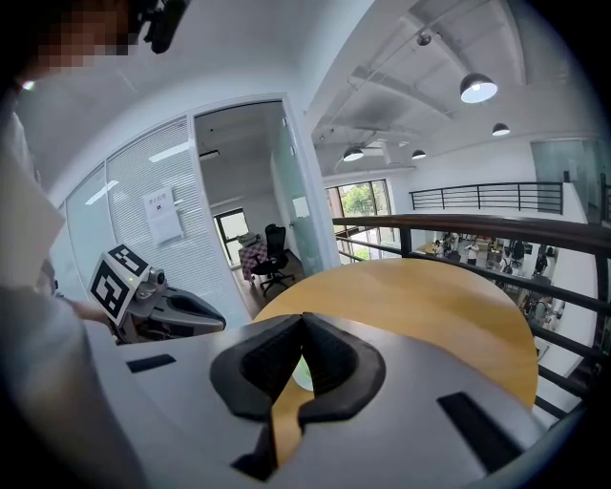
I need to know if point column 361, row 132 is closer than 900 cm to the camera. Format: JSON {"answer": true}
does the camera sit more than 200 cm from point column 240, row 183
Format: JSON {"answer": true}
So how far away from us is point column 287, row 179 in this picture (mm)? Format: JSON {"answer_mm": 1769}
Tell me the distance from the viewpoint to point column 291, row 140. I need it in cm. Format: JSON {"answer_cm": 126.4}
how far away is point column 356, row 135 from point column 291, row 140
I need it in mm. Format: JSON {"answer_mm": 4131}
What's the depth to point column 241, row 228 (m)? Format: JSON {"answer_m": 4.099}
